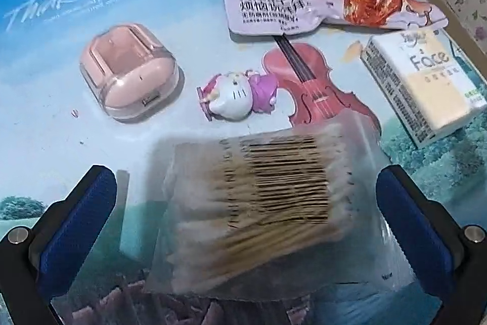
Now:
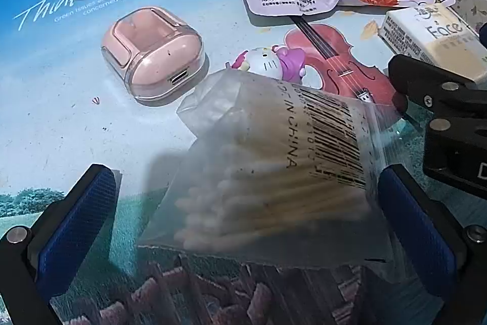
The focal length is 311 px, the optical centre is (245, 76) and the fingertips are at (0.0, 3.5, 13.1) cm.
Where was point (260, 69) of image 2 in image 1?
[229, 98]
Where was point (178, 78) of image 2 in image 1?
[150, 101]
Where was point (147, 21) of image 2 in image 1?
[124, 39]
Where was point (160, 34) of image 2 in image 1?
[136, 54]
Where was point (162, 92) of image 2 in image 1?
[134, 113]
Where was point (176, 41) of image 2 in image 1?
[150, 64]
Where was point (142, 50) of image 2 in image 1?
[115, 72]
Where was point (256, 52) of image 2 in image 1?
[227, 78]
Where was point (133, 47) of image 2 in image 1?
[107, 69]
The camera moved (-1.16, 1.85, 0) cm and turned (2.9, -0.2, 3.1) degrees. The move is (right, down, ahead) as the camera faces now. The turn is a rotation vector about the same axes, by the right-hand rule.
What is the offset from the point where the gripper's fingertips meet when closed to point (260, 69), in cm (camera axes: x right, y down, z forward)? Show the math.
Match in image 1: (229, 98)
Lens distortion: small
Without the rotation = (229, 98) rotated by (-2.9, 0.2, -3.1) degrees = (232, 115)
Parallax in y = 115 - 69 = 46 px
Pixels from centre = 115 - 76 = 39 px
Depth = (focal length * move down - pixels from centre * move ahead) / parallax = (311 * 1.85 - 39 * 0) / 46 = (575.35 - 0) / 46 = 575.35 / 46 = 12.5 cm
Right of the camera = (x - centre x) * depth / focal length = (260 - 245) * 12.5 / 311 = 0.6 cm
Down from the camera = (y - centre y) * depth / focal length = (69 - 76) * 12.5 / 311 = -0.3 cm
Offset = (right, down, depth) - fingertips = (0.6, -0.3, 12.5) - (0.0, 3.5, 13.1) = (0.6, -3.8, -0.6) cm
Is that point where the fingertips would close? no
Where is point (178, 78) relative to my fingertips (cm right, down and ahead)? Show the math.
Match in image 1: (150, 101)
Lens distortion: small
Without the rotation = (150, 101) rotated by (-2.9, 0.2, -3.1) degrees = (153, 122)
Parallax in y = 122 - 78 = 44 px
Pixels from centre = 122 - 76 = 46 px
Depth = (focal length * move down - pixels from centre * move ahead) / parallax = (311 * 1.85 - 46 * 0) / 44 = (575.35 - 0) / 44 = 575.35 / 44 = 13.1 cm
Right of the camera = (x - centre x) * depth / focal length = (178 - 245) * 13.1 / 311 = -2.8 cm
Down from the camera = (y - centre y) * depth / focal length = (78 - 76) * 13.1 / 311 = 0.1 cm
Offset = (right, down, depth) - fingertips = (-2.8, 0.1, 13.1) - (0.0, 3.5, 13.1) = (-2.8, -3.4, 0.0) cm
Is that point where the fingertips would close? no
